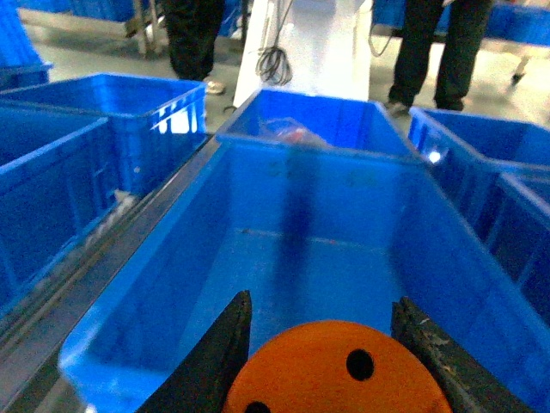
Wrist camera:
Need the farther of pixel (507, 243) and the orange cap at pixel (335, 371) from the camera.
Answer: pixel (507, 243)
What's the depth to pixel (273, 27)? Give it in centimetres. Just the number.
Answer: 133.5
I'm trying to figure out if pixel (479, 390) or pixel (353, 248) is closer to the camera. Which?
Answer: pixel (479, 390)
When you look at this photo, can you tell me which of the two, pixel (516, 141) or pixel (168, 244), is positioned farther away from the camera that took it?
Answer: pixel (516, 141)
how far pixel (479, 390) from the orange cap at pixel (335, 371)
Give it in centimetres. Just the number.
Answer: 2.8
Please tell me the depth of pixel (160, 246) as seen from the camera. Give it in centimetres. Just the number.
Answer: 30.2
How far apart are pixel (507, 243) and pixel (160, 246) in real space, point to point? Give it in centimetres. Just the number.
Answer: 51.6
